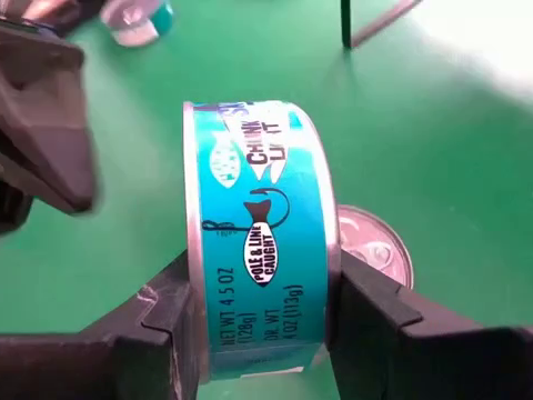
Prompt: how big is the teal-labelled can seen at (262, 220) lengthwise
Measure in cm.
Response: 7 cm

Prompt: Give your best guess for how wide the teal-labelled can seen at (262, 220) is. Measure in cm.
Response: 3 cm

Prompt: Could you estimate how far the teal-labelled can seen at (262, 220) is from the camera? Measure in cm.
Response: 8 cm

